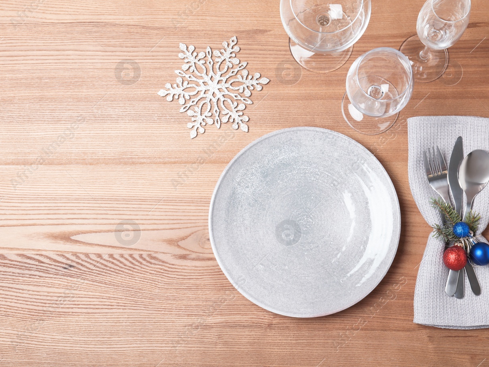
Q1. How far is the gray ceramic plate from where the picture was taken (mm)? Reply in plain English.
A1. The depth is 648 millimetres.

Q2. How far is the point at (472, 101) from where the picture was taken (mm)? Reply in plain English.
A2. The depth is 678 millimetres.

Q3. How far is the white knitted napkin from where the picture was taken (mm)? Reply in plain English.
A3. The depth is 649 millimetres.

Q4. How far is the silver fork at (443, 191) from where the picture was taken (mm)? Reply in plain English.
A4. The depth is 651 millimetres.

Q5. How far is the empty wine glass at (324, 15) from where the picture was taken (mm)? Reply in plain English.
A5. The depth is 652 millimetres.

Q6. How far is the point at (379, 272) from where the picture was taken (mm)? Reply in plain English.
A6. The depth is 626 millimetres.

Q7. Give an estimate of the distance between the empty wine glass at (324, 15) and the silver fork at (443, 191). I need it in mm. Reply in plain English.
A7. They're about 296 millimetres apart.

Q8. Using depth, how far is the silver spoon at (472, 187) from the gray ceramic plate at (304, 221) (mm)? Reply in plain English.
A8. Around 237 millimetres, point to point.

